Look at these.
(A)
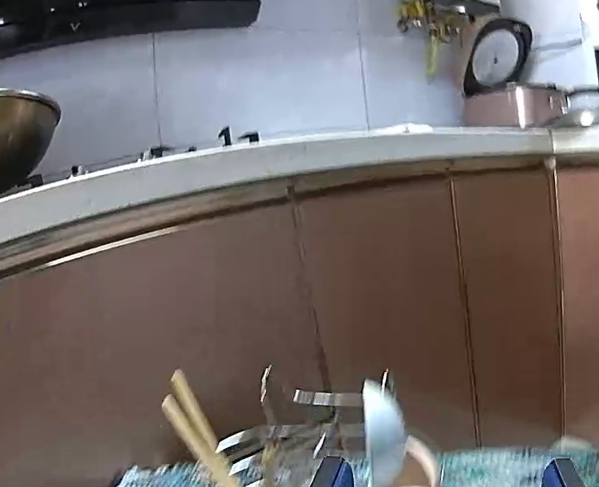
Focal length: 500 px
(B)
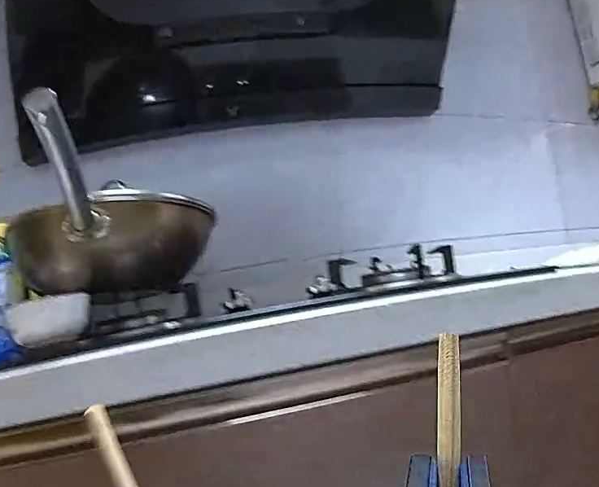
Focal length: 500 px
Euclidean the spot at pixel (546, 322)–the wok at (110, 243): 51cm.
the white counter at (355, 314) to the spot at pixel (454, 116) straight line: 84cm.
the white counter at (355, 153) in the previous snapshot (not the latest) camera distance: 69cm.
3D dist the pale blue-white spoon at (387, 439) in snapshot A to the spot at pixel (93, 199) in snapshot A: 44cm.
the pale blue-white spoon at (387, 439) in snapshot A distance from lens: 22cm.
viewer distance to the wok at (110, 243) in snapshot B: 59cm.
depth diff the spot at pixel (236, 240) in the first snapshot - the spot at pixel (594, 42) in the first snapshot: -66cm.
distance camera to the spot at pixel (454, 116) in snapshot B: 113cm.
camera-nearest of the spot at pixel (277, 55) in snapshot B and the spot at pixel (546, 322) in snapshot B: The spot at pixel (546, 322) in snapshot B.
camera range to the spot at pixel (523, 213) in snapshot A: 90cm.
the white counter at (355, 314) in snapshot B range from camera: 44cm.
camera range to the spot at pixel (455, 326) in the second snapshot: 46cm.
